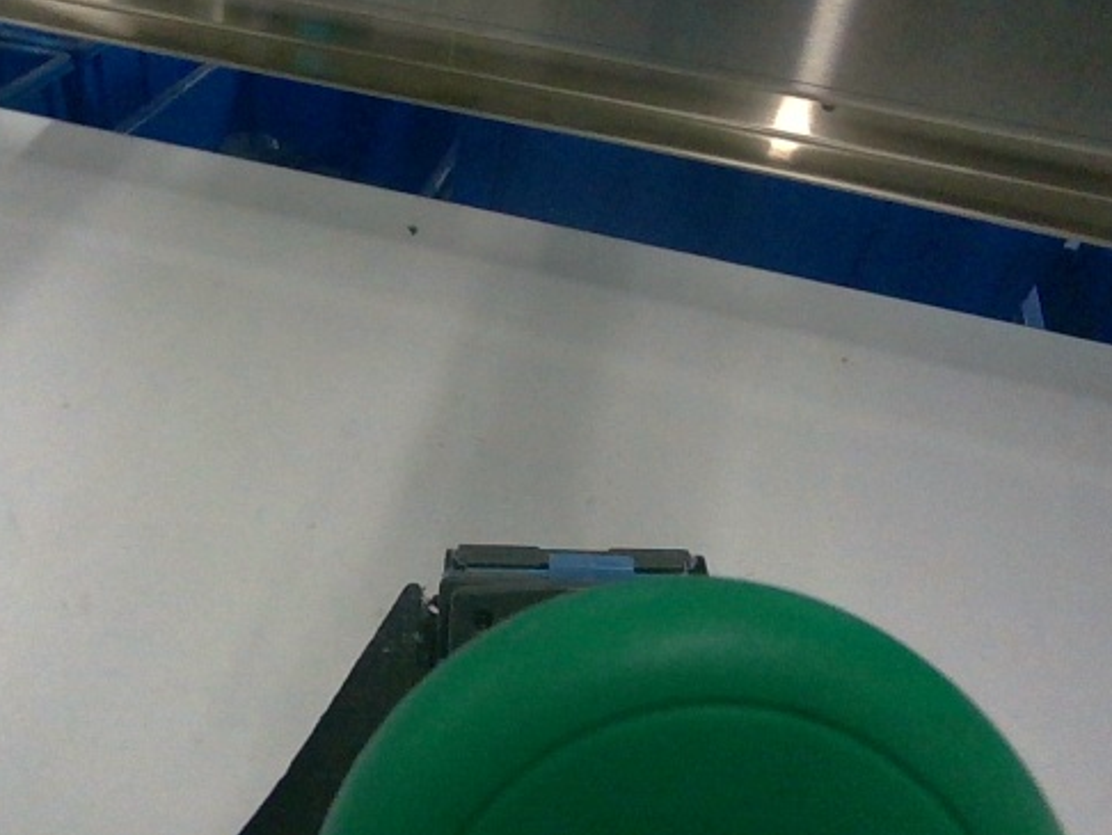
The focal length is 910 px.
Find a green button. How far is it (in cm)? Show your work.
Location: (699, 783)
Edge pixels: (358, 758), (1019, 758)
Size in the image = 1019 - 358 = 661 px
True size: about 4.8 cm
Distance from the camera = focal length * true size / size in the image = 910 * 4.8 / 661 = 6.6 cm
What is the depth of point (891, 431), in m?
0.376
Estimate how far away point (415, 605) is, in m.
0.096
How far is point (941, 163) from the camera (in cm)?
33.5
